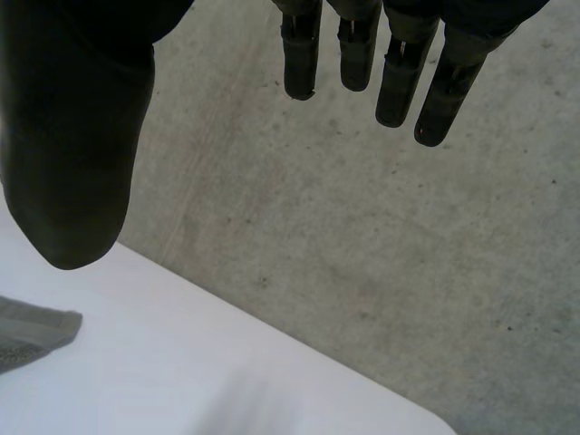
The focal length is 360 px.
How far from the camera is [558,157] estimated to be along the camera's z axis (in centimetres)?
58.4

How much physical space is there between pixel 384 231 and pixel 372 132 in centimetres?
17.8

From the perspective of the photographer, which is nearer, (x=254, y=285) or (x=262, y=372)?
(x=262, y=372)

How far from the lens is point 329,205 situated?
0.662 meters

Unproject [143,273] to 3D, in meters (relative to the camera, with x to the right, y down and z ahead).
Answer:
(-0.272, 0.112, 0.676)

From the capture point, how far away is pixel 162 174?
2.354 ft

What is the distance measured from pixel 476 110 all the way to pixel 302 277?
0.426 meters

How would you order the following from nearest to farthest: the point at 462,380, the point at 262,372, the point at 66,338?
1. the point at 66,338
2. the point at 262,372
3. the point at 462,380

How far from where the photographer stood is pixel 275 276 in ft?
2.284

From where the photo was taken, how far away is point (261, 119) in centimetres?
66.9

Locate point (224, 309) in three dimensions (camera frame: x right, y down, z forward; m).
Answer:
(-0.120, 0.182, 0.684)

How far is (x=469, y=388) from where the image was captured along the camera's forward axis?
2.131ft

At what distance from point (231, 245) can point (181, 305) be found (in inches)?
5.86

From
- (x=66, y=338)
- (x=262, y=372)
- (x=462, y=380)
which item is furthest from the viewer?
(x=462, y=380)

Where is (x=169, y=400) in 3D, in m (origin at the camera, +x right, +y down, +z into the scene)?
(-0.140, 0.220, 0.421)

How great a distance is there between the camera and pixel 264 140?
67.2 cm

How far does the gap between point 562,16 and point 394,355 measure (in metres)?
0.636

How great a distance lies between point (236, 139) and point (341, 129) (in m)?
0.199

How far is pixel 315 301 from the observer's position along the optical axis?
0.687m

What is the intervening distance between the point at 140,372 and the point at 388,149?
1.690 feet

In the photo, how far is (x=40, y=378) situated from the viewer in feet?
1.215

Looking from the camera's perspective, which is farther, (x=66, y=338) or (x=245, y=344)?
(x=245, y=344)

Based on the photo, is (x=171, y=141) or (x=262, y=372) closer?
(x=262, y=372)
